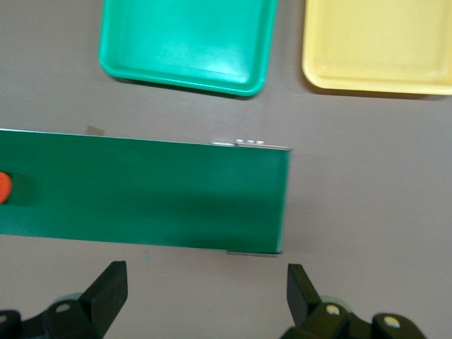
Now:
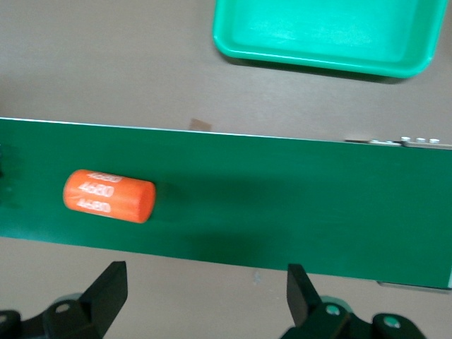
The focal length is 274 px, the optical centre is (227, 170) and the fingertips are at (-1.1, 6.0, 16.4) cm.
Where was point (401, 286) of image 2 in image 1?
[243, 253]
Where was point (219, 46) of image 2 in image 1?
[105, 68]
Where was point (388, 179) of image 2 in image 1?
[227, 171]
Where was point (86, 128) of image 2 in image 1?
out of view
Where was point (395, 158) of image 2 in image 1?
[230, 155]
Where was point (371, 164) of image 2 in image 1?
[214, 160]
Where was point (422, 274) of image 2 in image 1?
[257, 243]
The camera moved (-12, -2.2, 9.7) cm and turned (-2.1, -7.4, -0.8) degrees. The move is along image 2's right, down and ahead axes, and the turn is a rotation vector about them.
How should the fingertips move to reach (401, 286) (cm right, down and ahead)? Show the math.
In image 1: (243, 253)
Lens distortion: small
Without the rotation = (243, 253) rotated by (2.1, 7.4, 0.8) degrees = (278, 244)
Shift in x = 278 - 401 = -123 px
Pixels from centre = 278 - 227 = 51 px
Depth = (focal length * move right - pixels from centre * move ahead) / shift = (274 * (-12) - 51 * 9.7) / (-123) = (-3288 - 494.7) / (-123) = -3782.7 / (-123) = 30.8 cm
Right of the camera: about 19.8 cm
Down from the camera: about 13.1 cm
From the fingertips = (right, down, depth) - fingertips = (19.8, 13.1, 30.8) - (-1.1, 6.0, 16.4) = (20.9, 7.1, 14.4) cm
Between the fingers? no
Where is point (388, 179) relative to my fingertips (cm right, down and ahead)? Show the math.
In image 1: (227, 171)
Lens distortion: small
Without the rotation = (227, 171) rotated by (2.1, 7.4, 0.8) degrees = (263, 161)
Shift in x = 263 - 388 = -125 px
Pixels from centre = 263 - 227 = 36 px
Depth = (focal length * move right - pixels from centre * move ahead) / shift = (274 * (-12) - 36 * 9.7) / (-125) = (-3288 - 349.2) / (-125) = -3637.2 / (-125) = 29.1 cm
Right of the camera = (x - centre x) * depth / focal length = (388 - 227) * 29.1 / 274 = 17.1 cm
Down from the camera = (y - centre y) * depth / focal length = (179 - 170) * 29.1 / 274 = 1.0 cm
From the fingertips = (right, down, depth) - fingertips = (17.1, 1.0, 29.1) - (-1.1, 6.0, 16.4) = (18.2, -5.0, 12.7) cm
Between the fingers? no
